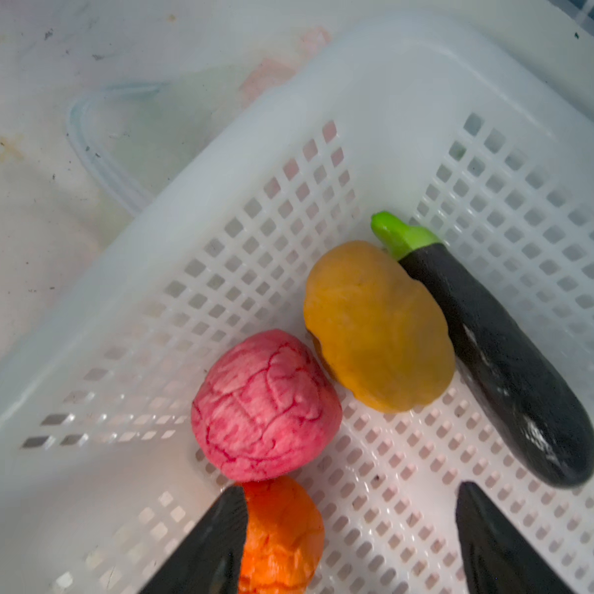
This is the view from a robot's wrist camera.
[request] The black eggplant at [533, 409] or the white basket at [68, 483]: which is closer to the fingertips of the gripper?
[reply] the black eggplant
[request] Direction to move the pink ball so it's aligned with the gripper (right/left, image frame)?
[reply] right
[request] Does a 7 cm forward stroke of the gripper leave the fingertips short of the pink ball? (Y/N)
[reply] N
